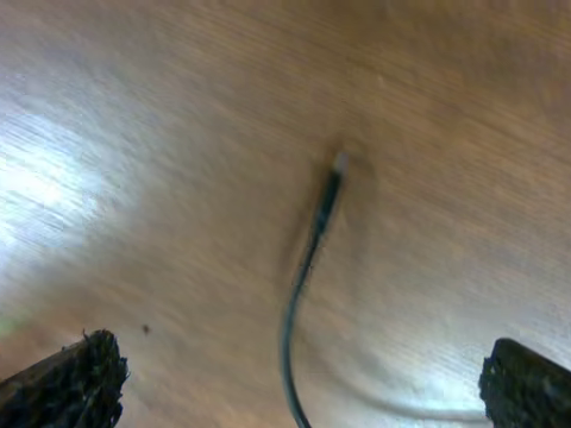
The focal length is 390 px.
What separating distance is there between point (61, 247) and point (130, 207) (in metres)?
0.05

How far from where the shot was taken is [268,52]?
0.15m

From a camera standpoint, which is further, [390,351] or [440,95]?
[390,351]

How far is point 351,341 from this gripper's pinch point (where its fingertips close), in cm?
7.9

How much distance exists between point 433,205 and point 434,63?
0.168 ft

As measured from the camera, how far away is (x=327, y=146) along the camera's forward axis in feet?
0.49

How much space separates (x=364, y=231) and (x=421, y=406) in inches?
3.28

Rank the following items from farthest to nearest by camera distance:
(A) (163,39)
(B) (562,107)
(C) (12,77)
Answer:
(C) (12,77)
(A) (163,39)
(B) (562,107)

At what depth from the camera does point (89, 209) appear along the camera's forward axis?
186mm

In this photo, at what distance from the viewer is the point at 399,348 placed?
0.532ft

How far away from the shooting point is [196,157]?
16.5 cm

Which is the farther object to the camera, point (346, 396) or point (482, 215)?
point (346, 396)

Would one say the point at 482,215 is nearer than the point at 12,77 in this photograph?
Yes

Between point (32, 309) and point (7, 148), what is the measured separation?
85 mm

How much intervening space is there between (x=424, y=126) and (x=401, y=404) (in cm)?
12.1

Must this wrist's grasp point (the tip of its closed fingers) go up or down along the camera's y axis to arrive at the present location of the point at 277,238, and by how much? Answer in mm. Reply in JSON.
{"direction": "up", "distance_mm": 24}

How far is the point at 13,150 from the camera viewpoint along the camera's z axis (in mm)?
189

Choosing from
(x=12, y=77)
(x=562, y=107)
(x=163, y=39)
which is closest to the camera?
(x=562, y=107)

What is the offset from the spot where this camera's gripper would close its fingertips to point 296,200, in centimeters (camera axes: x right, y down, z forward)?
(0.0, -4.0, 6.3)

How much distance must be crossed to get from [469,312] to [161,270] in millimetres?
136

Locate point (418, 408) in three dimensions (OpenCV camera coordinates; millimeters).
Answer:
(59, 86, 167)

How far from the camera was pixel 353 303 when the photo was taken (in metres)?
0.16

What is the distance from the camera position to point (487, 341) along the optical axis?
151 mm

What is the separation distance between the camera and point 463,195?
141 mm

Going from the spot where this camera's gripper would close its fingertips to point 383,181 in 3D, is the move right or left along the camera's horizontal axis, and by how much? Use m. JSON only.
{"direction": "right", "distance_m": 0.033}

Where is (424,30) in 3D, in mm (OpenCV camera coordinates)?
(49, -64, 132)

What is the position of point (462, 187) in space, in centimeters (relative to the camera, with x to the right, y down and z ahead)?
(6.6, -1.0, 14.0)
